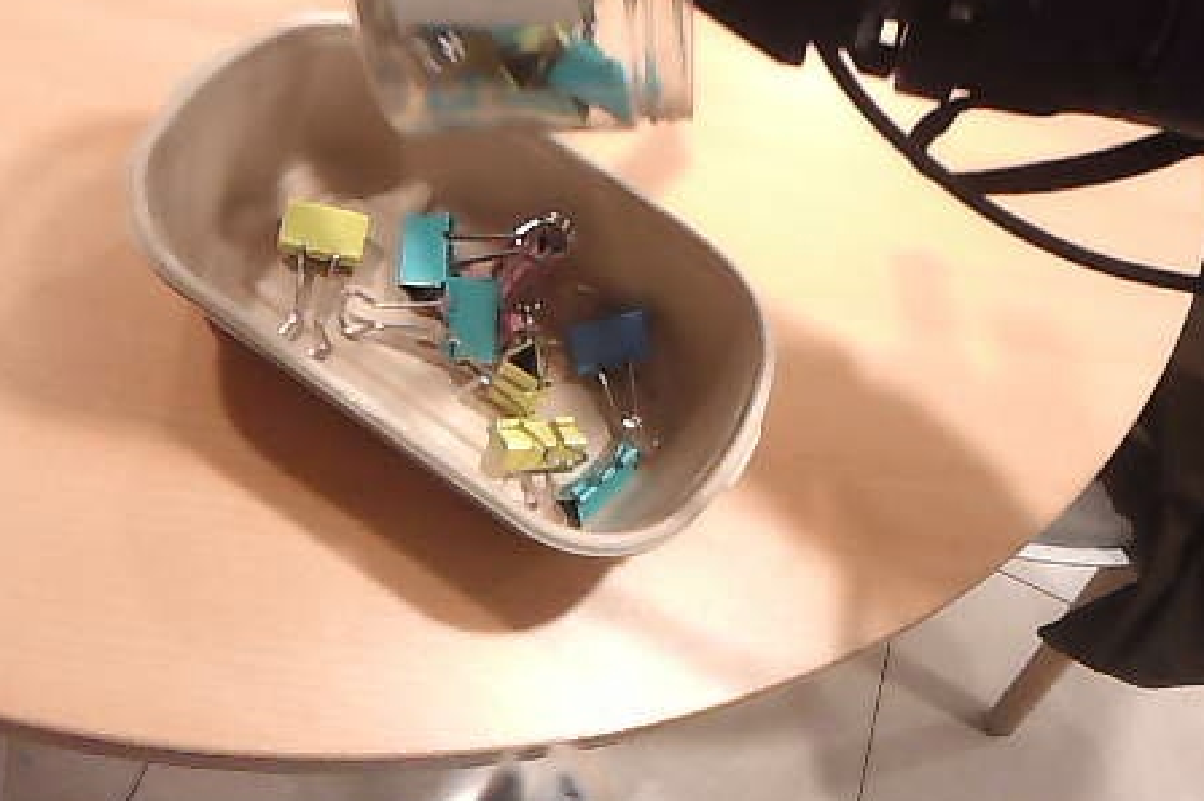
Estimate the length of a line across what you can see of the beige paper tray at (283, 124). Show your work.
Actual size ≈ 18.8 cm
Edges: (183, 91), (739, 473)
Size in the image = √((739 − 183)² + (473 − 91)²) = 675 px
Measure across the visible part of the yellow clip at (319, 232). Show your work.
Actual size ≈ 2.6 cm
Edges: (280, 225), (365, 242)
Size in the image = √((365 − 280)² + (242 − 225)²) = 87 px
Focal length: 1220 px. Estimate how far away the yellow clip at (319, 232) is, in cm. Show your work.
Distance from the camera = focal length × actual size ÷ size in the image = 1220 × 2.6 ÷ 87 = 36.5 cm
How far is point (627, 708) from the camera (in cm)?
35.6
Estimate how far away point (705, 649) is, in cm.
37.2
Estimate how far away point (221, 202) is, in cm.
36.8
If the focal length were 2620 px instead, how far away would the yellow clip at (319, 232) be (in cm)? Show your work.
Distance from the camera = focal length × actual size ÷ size in the image = 2620 × 2.6 ÷ 87 = 78.3 cm
